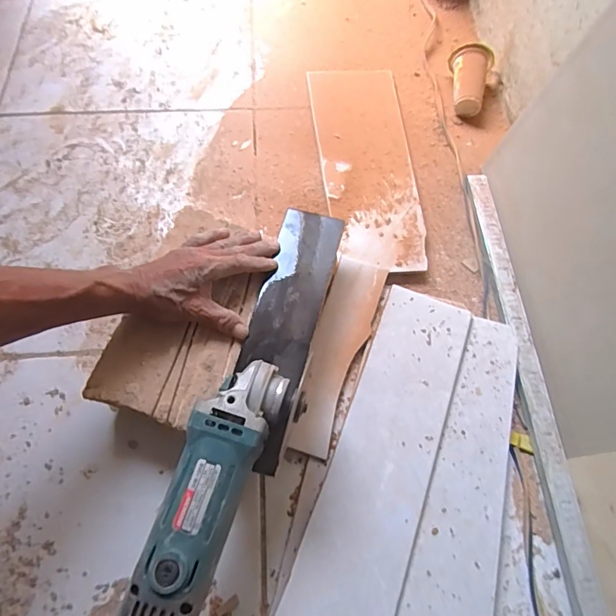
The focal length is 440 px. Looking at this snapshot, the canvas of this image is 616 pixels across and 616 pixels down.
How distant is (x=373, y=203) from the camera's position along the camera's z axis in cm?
63.1

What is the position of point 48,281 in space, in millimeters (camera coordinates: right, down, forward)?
(-224, -23, 381)

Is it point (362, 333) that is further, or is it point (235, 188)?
point (235, 188)

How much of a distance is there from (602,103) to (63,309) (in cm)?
60.3

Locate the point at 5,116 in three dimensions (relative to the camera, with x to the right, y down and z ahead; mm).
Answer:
(-478, -303, 701)

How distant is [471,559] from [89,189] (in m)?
0.675

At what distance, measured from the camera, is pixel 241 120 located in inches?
28.19

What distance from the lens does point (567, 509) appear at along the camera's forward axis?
0.467 m

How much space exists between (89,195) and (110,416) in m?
0.330

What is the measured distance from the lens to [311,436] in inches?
19.22

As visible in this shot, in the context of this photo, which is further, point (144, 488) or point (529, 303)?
point (529, 303)

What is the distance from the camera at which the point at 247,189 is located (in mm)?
657

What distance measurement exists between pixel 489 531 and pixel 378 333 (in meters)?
0.236

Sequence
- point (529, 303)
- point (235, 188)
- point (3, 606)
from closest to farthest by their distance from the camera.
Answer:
point (3, 606), point (529, 303), point (235, 188)

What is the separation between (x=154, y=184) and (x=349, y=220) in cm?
29.4

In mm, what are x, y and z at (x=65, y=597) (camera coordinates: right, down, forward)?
(-239, 286, 437)

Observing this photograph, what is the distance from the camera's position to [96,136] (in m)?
0.688

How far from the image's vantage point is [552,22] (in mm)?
609

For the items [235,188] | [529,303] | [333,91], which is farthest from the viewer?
[333,91]

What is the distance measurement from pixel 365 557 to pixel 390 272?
1.083 ft

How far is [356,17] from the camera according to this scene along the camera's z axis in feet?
2.795

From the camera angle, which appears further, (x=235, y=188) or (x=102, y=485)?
(x=235, y=188)

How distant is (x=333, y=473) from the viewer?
0.463 meters
